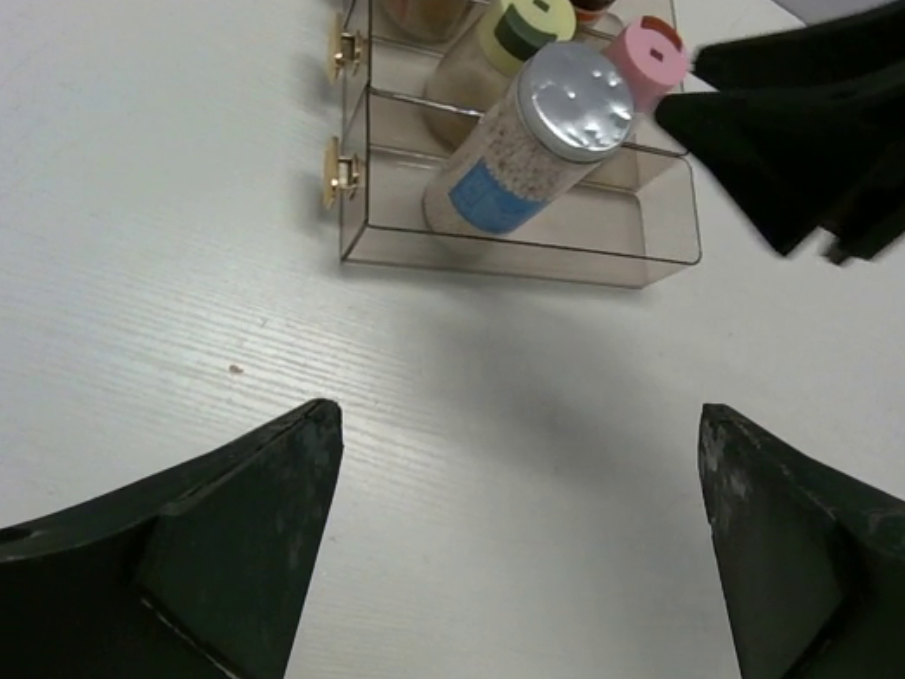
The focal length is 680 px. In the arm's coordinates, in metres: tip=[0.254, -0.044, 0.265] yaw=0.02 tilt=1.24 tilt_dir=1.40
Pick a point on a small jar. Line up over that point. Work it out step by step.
Small jar: at (563, 116)
Going straight down, the gripper lands at: (301, 496)
Error right in the image ~ 0.069 m
Error up in the image ~ 0.161 m
Image right, in the arm's axes = (cos(yaw), sin(yaw)) = (cos(0.02), sin(0.02)) = (1.000, 0.020)
Image up, in the arm's axes = (-sin(yaw), cos(yaw)) = (-0.020, 1.000)
Move = error right * image right + error up * image up = 0.069 * (1.000, 0.020) + 0.161 * (-0.020, 1.000) = (0.066, 0.162) m
New position = tip + move = (0.254, -0.044) + (0.066, 0.162) = (0.320, 0.118) m
Length of the move = sqrt(0.066**2 + 0.162**2) = 0.175 m
Lined up before moving (within 0.02 m)? 0.175 >= 0.02, so no
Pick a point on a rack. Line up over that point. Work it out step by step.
Rack: at (625, 229)
Going straight down, the gripper lands at: (301, 496)
Error right in the image ~ 0.209 m
Error up in the image ~ 0.202 m
Image right, in the arm's axes = (cos(yaw), sin(yaw)) = (cos(0.02), sin(0.02)) = (1.000, 0.020)
Image up, in the arm's axes = (-sin(yaw), cos(yaw)) = (-0.020, 1.000)
Move = error right * image right + error up * image up = 0.209 * (1.000, 0.020) + 0.202 * (-0.020, 1.000) = (0.205, 0.206) m
New position = tip + move = (0.254, -0.044) + (0.205, 0.206) = (0.459, 0.162) m
Length of the move = sqrt(0.205**2 + 0.206**2) = 0.291 m
Lined up before moving (within 0.02 m)? 0.291 >= 0.02, so no
